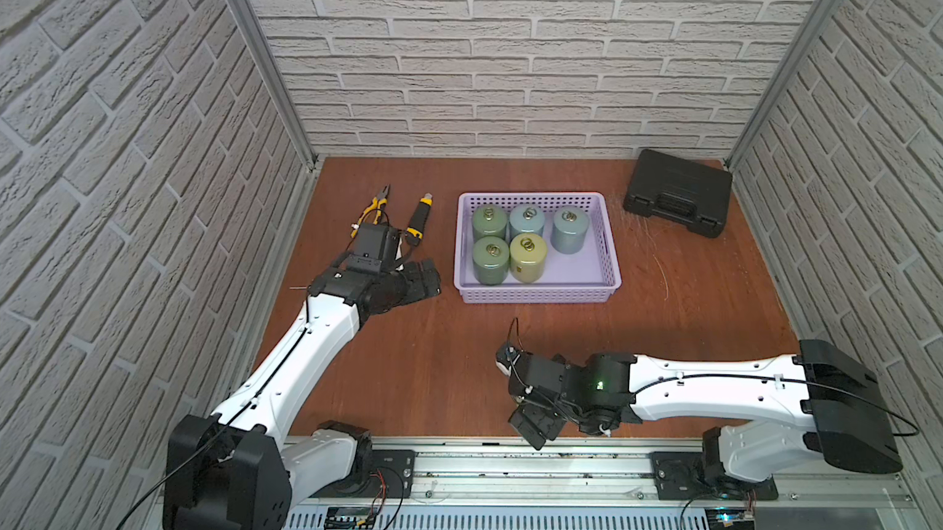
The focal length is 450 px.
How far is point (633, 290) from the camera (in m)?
0.987
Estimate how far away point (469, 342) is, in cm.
90.8
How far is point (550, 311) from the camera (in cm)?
94.9
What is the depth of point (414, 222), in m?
1.085
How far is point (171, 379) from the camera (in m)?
0.754
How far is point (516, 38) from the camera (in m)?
0.992
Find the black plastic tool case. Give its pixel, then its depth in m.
(697, 194), 1.086 m
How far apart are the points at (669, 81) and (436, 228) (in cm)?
66.9
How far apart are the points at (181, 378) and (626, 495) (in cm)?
79.0
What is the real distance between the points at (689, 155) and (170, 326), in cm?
124.2
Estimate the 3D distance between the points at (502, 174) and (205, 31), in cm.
71.3
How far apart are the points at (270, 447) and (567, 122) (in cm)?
97.1
